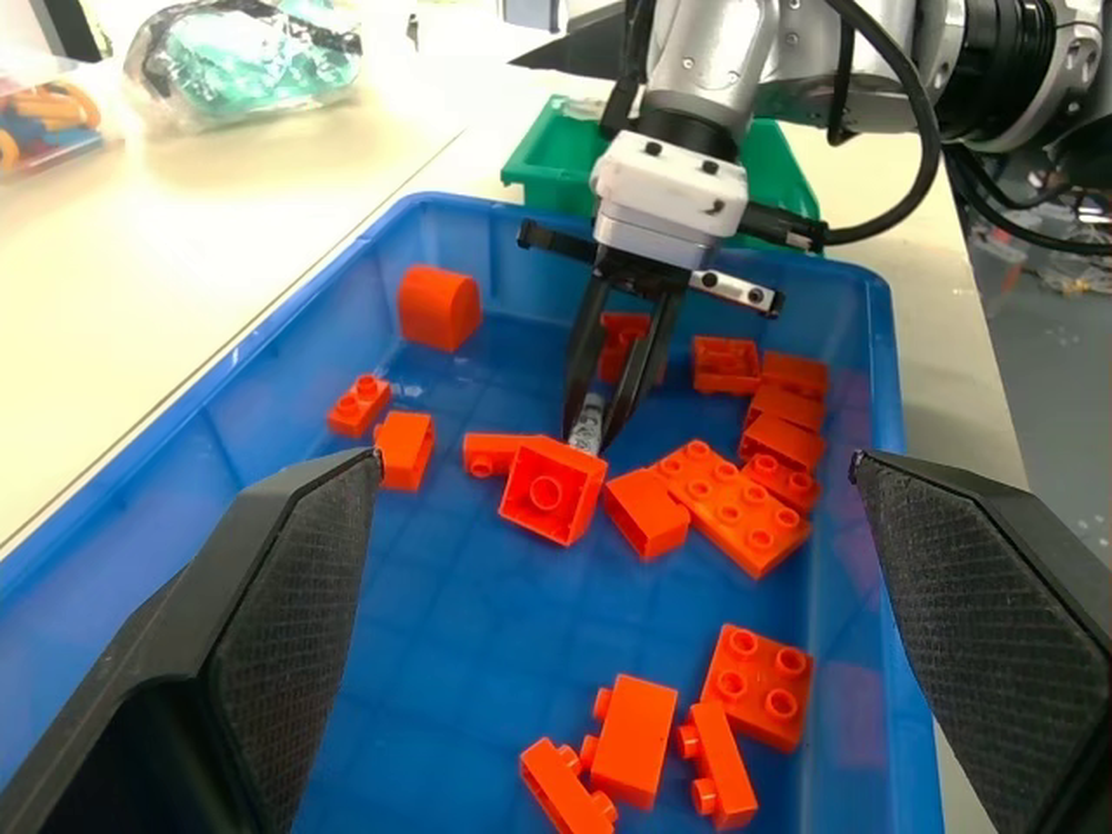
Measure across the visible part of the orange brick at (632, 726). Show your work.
Real size: about 3.2 cm
Endpoints: (611, 795), (647, 681)
Apparent size = sqrt((647 - 611)^2 + (795 - 681)^2) = 120 px
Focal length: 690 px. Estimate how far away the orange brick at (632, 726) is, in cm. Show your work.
Distance from the camera = focal length * real size / apparent size = 690 * 3.2 / 120 = 18.4 cm
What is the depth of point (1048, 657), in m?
0.061
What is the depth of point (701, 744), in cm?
19.1
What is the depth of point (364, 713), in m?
0.209
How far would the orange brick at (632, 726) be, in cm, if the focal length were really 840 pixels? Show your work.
Distance from the camera = focal length * real size / apparent size = 840 * 3.2 / 120 = 22.4 cm
